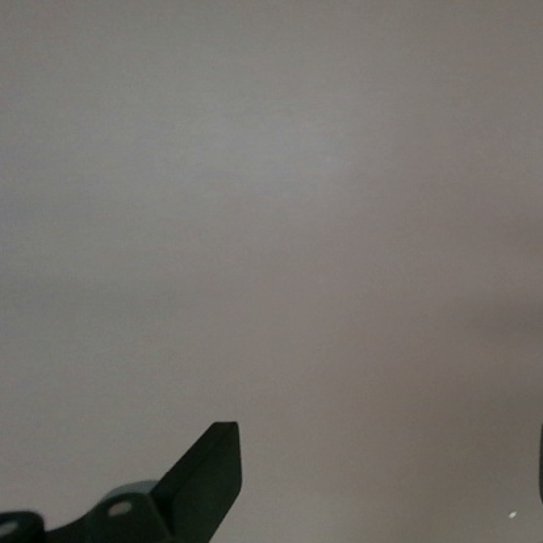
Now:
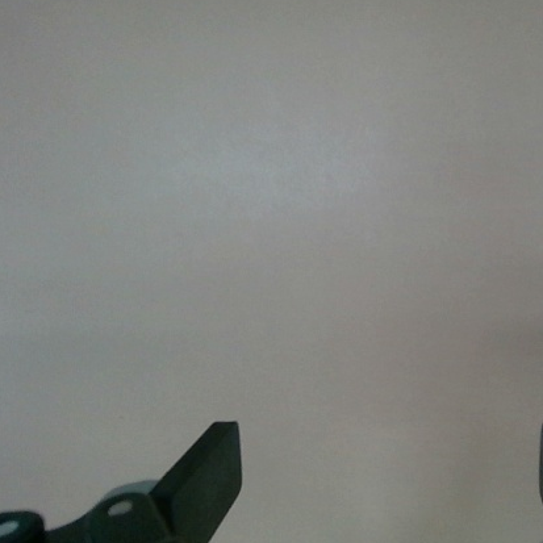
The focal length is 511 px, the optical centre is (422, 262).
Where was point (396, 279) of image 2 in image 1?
[351, 331]
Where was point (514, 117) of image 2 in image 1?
[498, 159]
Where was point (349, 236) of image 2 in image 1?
[299, 279]
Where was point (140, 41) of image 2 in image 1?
[58, 29]
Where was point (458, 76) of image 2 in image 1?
[437, 106]
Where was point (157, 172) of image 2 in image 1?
[76, 189]
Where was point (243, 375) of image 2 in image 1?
[171, 425]
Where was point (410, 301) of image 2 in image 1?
[366, 357]
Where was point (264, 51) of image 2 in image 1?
[211, 56]
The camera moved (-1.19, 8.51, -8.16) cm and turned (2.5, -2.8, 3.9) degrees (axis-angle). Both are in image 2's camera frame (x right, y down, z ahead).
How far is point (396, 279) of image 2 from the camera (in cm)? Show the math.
Same point in image 1: (351, 331)
Lens distortion: small
Without the rotation = (351, 331) rotated by (-2.5, 2.8, -3.9) degrees = (381, 357)
Shift in y = 357 − 279 = 78 px
Pixels from centre = 357 − 262 = 95 px
Depth = (focal length × move down − pixels from centre × move ahead) / shift = (511 × 8.51 − 95 × (-8.16)) / 78 = (4348.61 − (-775.2)) / 78 = 5123.81 / 78 = 65.7 cm
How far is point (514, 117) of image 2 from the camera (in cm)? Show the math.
Same point in image 1: (498, 159)
Lens distortion: small
Without the rotation = (498, 159) rotated by (-2.5, 2.8, -3.9) degrees = (517, 175)
Shift in y = 175 − 117 = 58 px
Pixels from centre = 175 − 262 = -87 px
Depth = (focal length × move down − pixels from centre × move ahead) / shift = (511 × 8.51 − (-87) × (-8.16)) / 58 = (4348.61 − 709.92) / 58 = 3638.69 / 58 = 62.7 cm
